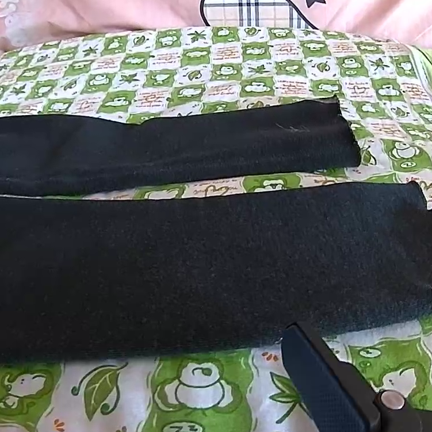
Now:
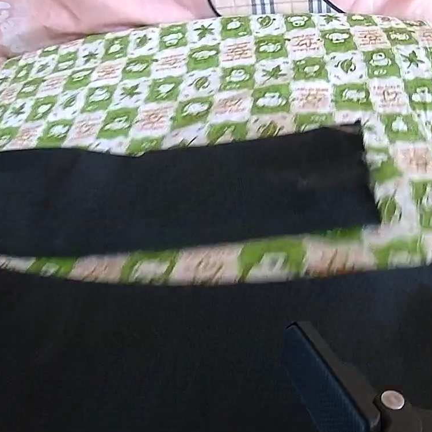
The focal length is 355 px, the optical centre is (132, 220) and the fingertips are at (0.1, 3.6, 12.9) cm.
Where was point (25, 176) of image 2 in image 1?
[30, 132]
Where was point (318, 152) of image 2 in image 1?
[303, 115]
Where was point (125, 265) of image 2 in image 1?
[136, 194]
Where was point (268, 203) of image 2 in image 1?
[264, 145]
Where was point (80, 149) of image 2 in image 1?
[84, 116]
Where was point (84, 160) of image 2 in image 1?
[89, 123]
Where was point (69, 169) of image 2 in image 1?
[75, 127]
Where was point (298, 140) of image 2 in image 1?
[284, 107]
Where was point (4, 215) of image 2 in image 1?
[11, 160]
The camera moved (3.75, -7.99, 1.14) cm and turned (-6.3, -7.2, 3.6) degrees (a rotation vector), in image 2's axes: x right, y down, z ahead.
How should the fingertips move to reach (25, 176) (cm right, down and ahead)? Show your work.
Match in image 1: (30, 132)
Lens distortion: small
Without the rotation = (30, 132) rotated by (6.3, 7.2, -3.6) degrees = (68, 98)
Disparity in y = 98 - 176 = -78 px
Pixels from centre = 98 - 220 = -122 px
Depth = (focal length * move down - pixels from centre * move ahead) / disparity = (355 * (-7.99) - (-122) * 1.14) / (-78) = (-2836.45 - (-139.08)) / (-78) = -2697.37 / (-78) = 34.6 cm
Right of the camera: about -10.9 cm
Down from the camera: about -4.5 cm
From the fingertips = (right, down, depth) - fingertips = (-10.9, -4.5, 34.6) - (0.1, 3.6, 12.9) = (-11.0, -8.1, 21.7) cm
Is that point where the fingertips would close? no
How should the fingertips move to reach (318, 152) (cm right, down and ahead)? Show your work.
Match in image 1: (303, 115)
Lens distortion: too large to triangulate
Estimated depth: about 22.9 cm
Right of the camera: about 13.5 cm
Down from the camera: about -4.9 cm
From the fingertips = (right, down, depth) - fingertips = (13.5, -4.9, 22.9) - (0.1, 3.6, 12.9) = (13.4, -8.5, 10.0) cm
Is that point where the fingertips would close? no
